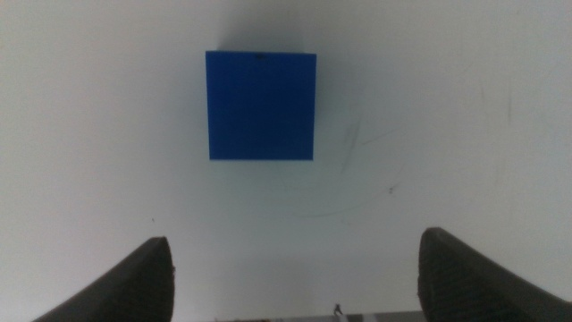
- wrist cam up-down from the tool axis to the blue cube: up by 2.7 centimetres
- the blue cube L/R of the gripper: left
